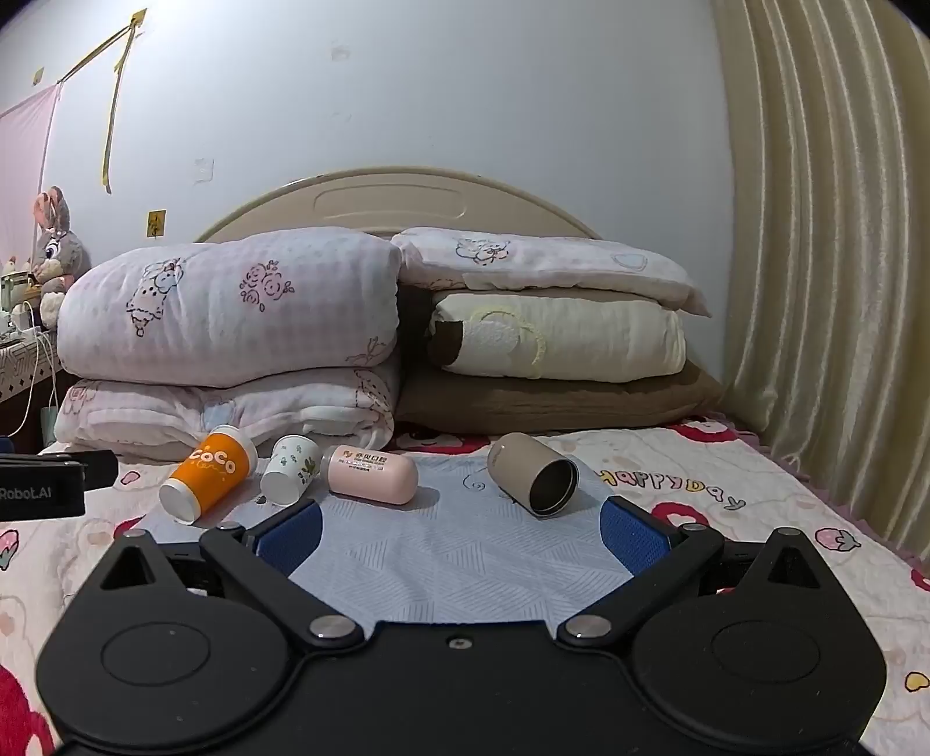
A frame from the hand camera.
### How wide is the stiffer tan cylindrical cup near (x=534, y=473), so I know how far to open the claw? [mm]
73 millimeters.

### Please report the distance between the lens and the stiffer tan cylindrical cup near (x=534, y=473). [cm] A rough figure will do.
48 centimeters.

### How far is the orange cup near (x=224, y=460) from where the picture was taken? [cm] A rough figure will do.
49 centimeters.

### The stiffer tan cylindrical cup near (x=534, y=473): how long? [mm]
119 millimeters.

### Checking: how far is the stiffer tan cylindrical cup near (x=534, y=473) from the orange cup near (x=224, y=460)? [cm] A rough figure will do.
38 centimeters.

